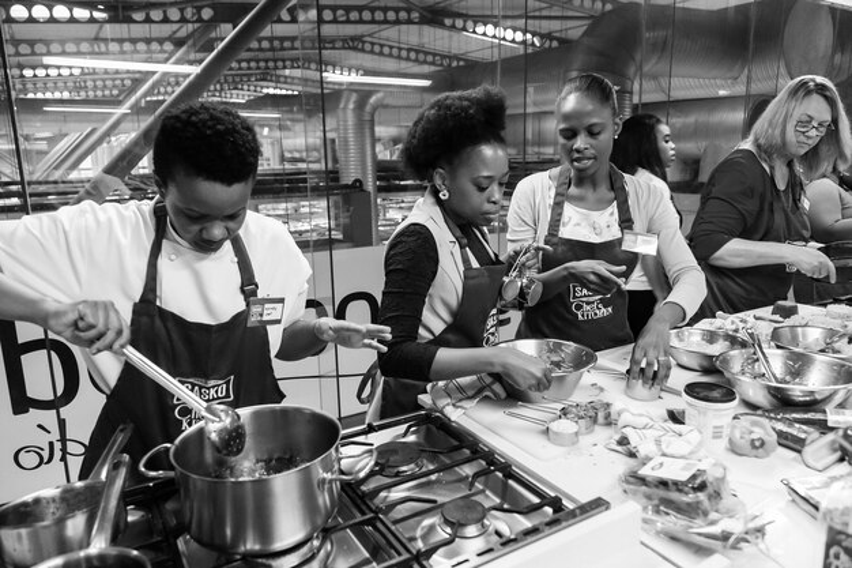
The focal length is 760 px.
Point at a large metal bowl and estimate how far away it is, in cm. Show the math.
Pixel: (558, 363)
Edge pixels: (504, 382), (596, 361)
Size in the image = sqrt((596 - 504)^2 + (382 - 361)^2) = 94 px
Real size: about 21.8 cm
Distance = focal length * real size / size in the image = 760 * 21.8 / 94 = 176.3 cm
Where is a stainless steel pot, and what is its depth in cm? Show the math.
Pixel: (261, 492)
Edge pixels: (142, 473), (373, 454)
Size in the image = sqrt((373 - 142)^2 + (473 - 454)^2) = 232 px
Real size: about 33.4 cm
Distance = focal length * real size / size in the image = 760 * 33.4 / 232 = 109.4 cm
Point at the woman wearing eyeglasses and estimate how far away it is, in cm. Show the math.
Pixel: (771, 200)
Edge pixels: (713, 315), (822, 78)
Size in the image = sqrt((822 - 713)^2 + (315 - 78)^2) = 261 px
Real size: about 83.8 cm
Distance = focal length * real size / size in the image = 760 * 83.8 / 261 = 244.0 cm
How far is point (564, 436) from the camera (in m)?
1.45
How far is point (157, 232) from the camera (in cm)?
153.3
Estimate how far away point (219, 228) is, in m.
1.43
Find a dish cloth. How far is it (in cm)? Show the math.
Pixel: (653, 437)
Edge pixels: (615, 435), (700, 443)
Size in the image = sqrt((700 - 615)^2 + (443 - 435)^2) = 85 px
Real size: about 15.9 cm
Distance = focal length * real size / size in the image = 760 * 15.9 / 85 = 142.2 cm
